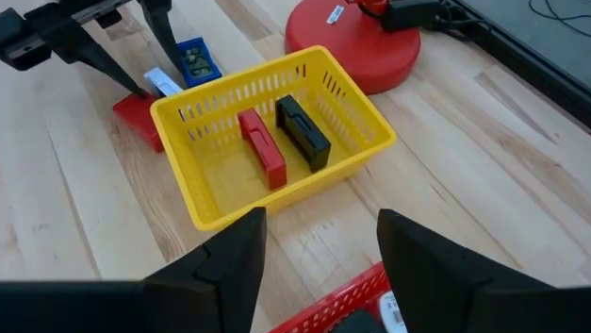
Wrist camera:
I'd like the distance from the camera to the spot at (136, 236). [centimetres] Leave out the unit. 23.8
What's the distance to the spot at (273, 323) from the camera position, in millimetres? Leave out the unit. 212
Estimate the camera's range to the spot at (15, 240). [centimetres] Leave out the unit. 23.3
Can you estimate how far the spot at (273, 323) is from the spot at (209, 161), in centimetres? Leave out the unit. 14.1
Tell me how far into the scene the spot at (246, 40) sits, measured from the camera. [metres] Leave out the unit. 0.352
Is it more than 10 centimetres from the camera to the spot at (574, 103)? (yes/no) yes
